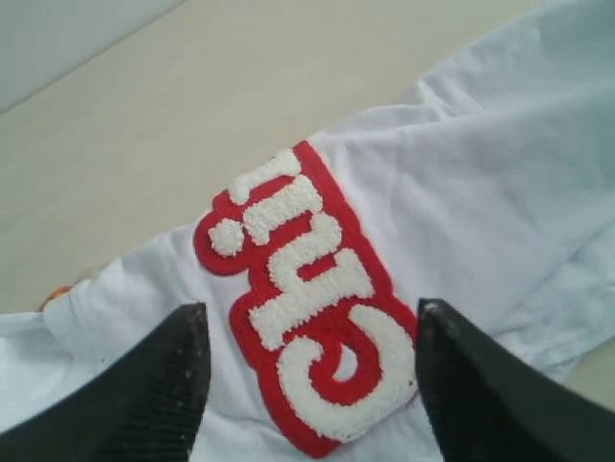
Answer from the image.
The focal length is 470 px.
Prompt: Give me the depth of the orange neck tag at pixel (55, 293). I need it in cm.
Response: 32.1 cm

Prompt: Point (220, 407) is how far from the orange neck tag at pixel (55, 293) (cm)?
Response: 14.1 cm

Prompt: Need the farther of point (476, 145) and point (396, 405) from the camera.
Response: point (476, 145)

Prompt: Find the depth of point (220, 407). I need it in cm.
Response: 27.1 cm

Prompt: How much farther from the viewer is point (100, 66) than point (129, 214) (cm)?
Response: 6.3 cm

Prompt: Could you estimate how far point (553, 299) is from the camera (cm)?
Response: 26.4 cm

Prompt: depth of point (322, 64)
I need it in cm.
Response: 36.1 cm

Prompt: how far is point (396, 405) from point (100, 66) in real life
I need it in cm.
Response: 34.6 cm

